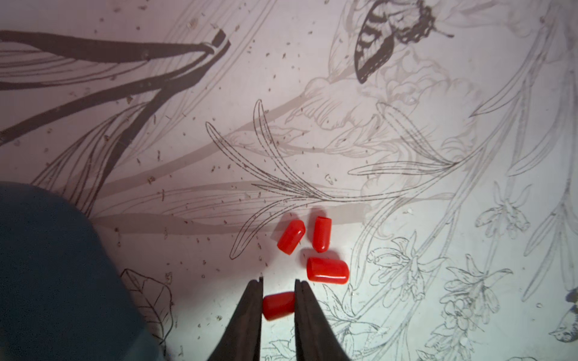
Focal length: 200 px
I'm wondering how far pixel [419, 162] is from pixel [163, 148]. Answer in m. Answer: Close to 0.14 m.
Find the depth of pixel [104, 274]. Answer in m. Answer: It's roughly 0.10 m from the lens.
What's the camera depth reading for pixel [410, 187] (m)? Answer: The camera is 0.12 m from pixel [410, 187].
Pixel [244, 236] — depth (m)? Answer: It's roughly 0.11 m from the lens.
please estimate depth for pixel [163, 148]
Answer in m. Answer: Close to 0.10 m.
